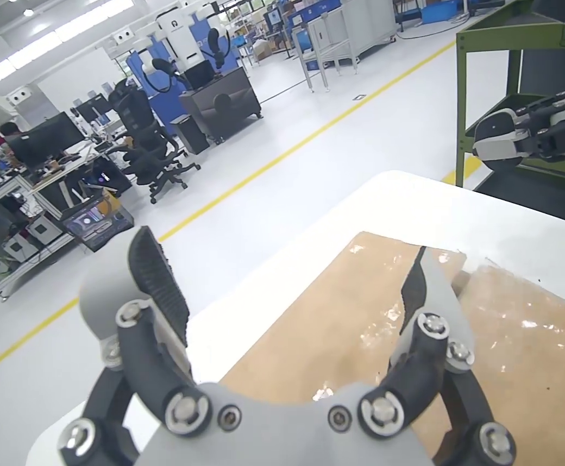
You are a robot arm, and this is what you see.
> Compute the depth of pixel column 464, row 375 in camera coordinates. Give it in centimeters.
I'd say 7.6 cm.
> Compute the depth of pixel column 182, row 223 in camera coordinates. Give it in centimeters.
I'd say 222.3 cm.
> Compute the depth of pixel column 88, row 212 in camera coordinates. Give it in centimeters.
I'd say 239.7 cm.
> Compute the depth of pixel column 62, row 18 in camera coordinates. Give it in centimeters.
I'd say 490.4 cm.
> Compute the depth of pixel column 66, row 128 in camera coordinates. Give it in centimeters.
I'd say 275.9 cm.
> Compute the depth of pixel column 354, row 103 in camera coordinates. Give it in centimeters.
I'd say 273.9 cm.
